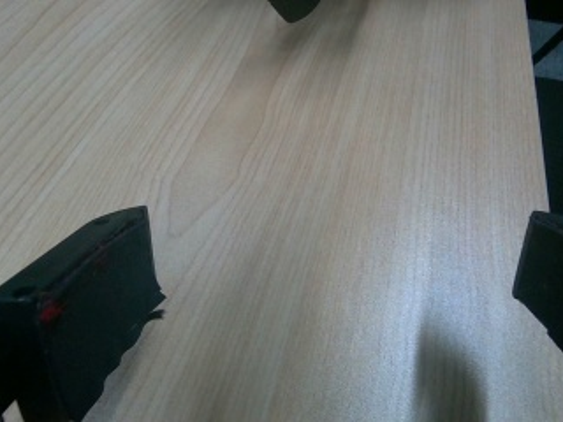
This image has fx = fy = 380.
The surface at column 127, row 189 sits 14 cm from the camera.
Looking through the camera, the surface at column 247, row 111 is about 17 cm away.
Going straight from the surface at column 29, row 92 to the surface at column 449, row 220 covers 19 cm.
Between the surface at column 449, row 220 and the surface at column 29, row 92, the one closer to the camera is the surface at column 449, row 220.
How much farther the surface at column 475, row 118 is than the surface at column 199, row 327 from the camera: 5 cm.
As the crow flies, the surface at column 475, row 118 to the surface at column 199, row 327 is 14 cm.
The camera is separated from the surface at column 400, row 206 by 14 cm.
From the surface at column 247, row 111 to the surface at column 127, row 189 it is 6 cm.
